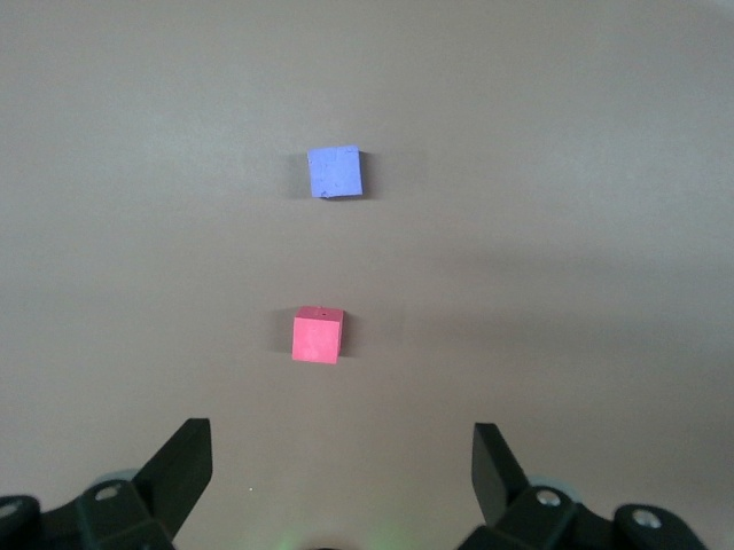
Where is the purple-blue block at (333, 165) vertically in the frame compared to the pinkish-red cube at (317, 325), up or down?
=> up
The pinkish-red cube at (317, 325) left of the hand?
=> yep
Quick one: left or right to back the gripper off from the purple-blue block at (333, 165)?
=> right
